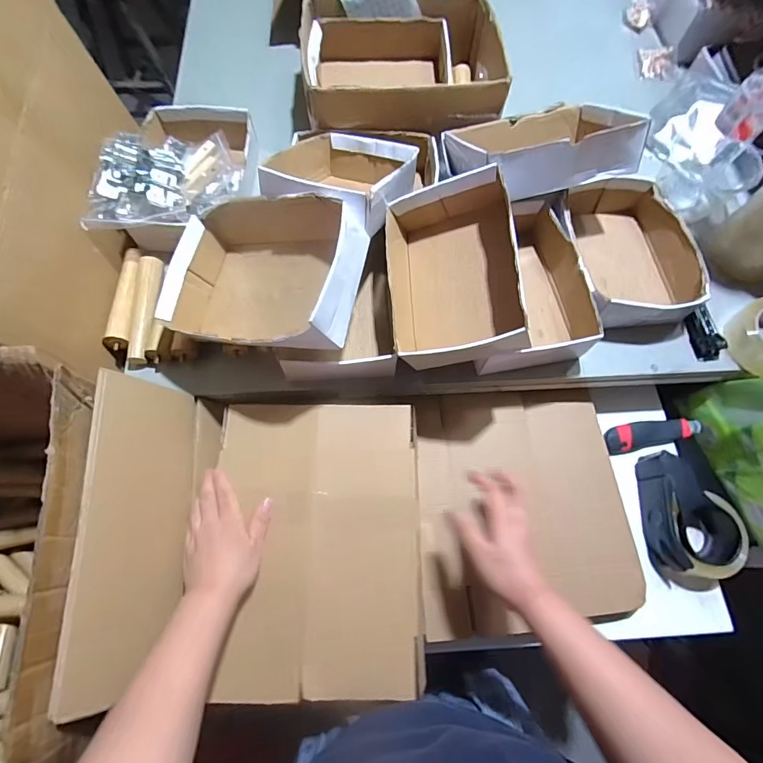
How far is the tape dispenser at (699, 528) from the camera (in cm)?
58.7
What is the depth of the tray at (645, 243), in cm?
63.6
